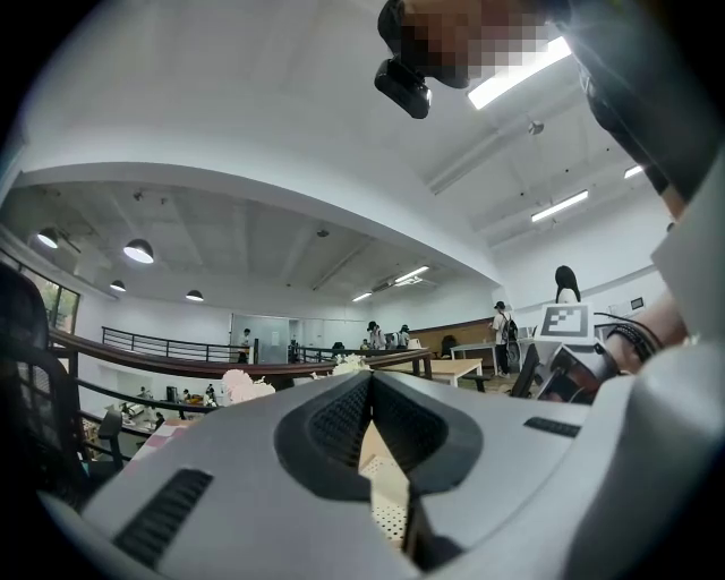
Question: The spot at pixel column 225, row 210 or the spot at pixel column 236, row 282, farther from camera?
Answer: the spot at pixel column 236, row 282

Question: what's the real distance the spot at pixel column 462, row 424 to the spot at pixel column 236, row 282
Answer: around 19.0 ft

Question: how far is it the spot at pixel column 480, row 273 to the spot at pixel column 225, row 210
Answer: around 15.6 ft

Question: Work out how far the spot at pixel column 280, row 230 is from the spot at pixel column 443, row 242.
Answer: around 9.6 ft

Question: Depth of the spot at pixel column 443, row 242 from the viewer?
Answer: around 7.1 ft

